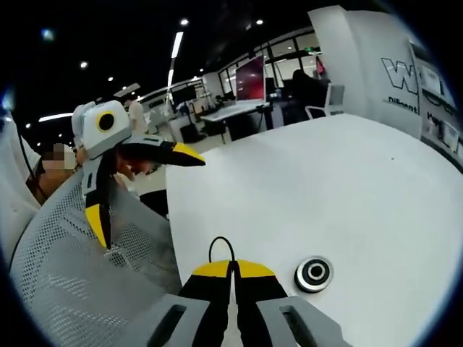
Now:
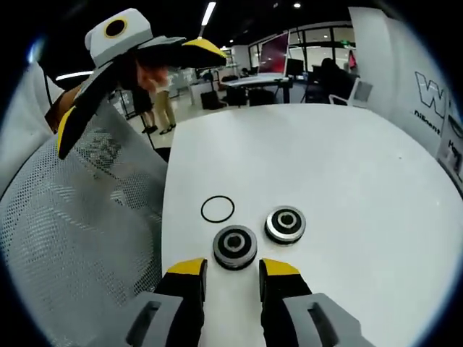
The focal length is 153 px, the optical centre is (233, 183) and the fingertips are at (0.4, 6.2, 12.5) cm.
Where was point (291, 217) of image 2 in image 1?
[319, 268]
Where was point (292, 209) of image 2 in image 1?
[318, 258]
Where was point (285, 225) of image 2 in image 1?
[315, 277]
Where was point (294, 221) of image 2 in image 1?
[323, 271]
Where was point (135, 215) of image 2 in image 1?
[144, 278]
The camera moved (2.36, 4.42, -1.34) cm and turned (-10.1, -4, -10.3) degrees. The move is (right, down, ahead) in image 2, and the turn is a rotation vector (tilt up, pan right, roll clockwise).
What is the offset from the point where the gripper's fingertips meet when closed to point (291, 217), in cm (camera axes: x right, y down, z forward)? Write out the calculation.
Match in image 1: (319, 268)
Lens distortion: too large to triangulate
Estimated depth ≈ 14.5 cm
Right of the camera ≈ 5.9 cm
Down from the camera ≈ 3.5 cm
From the fingertips = (right, down, depth) - fingertips = (5.9, 3.5, 14.5) - (0.4, 6.2, 12.5) = (5.5, -2.7, 2.0) cm
Would the fingertips close on that exact spot? no
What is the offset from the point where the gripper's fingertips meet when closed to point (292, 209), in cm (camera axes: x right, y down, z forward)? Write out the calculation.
Match in image 1: (318, 258)
Lens distortion: too large to triangulate
Estimated depth ≈ 15.5 cm
Right of the camera ≈ 6.4 cm
Down from the camera ≈ 2.7 cm
From the fingertips = (right, down, depth) - fingertips = (6.4, 2.7, 15.5) - (0.4, 6.2, 12.5) = (6.0, -3.5, 3.0) cm
Would the fingertips close on that exact spot? no
